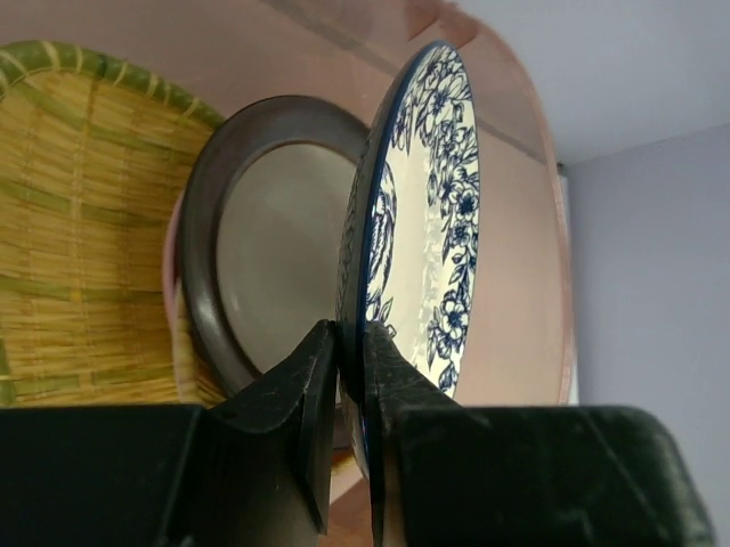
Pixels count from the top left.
> Depth reading at the dark-rimmed silver plate seen at <274, 228>? Reply in plain English.
About 27.7 cm from the camera.
> The spot at <633, 174> to the yellow woven plate seen at <80, 228>, how far? Reply in plain English.
My estimate is 75.2 cm.
> Which is the more distant of the yellow woven plate seen at <80, 228> and the spot at <315, 43>? Reply in plain English.
The spot at <315, 43> sits farther back.
